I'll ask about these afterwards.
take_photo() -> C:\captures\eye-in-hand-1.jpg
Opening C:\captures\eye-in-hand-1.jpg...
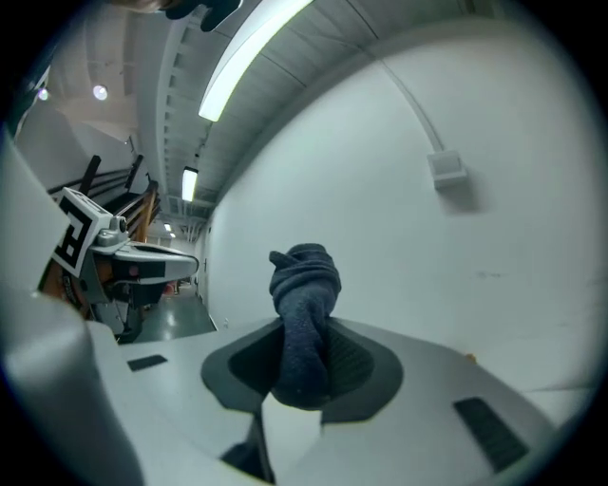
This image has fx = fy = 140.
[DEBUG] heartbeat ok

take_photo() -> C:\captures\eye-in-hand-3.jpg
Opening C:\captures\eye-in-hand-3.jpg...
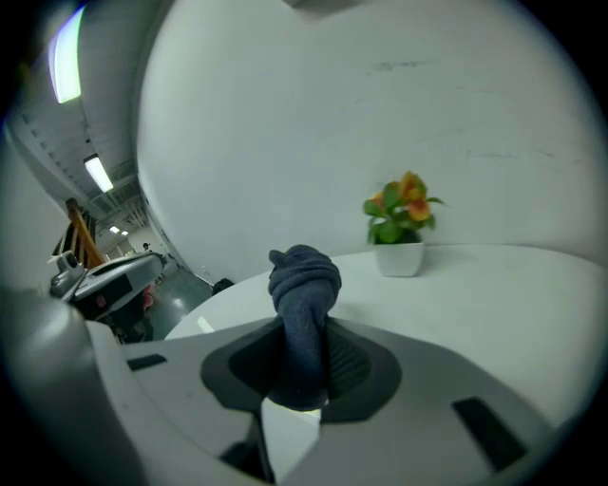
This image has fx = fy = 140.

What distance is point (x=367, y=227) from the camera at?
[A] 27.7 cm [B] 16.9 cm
A
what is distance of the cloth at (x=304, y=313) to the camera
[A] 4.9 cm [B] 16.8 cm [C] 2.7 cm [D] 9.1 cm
D
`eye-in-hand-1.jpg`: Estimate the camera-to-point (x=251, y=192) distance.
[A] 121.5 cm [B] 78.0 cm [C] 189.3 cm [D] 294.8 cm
A
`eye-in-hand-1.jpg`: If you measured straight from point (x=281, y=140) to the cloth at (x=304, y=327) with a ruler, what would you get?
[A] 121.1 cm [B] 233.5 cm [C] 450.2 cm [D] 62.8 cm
A
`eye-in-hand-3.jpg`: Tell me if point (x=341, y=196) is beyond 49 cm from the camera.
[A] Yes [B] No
B
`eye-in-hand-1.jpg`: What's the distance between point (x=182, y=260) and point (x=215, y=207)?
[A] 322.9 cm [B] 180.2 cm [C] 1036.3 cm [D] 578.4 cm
A
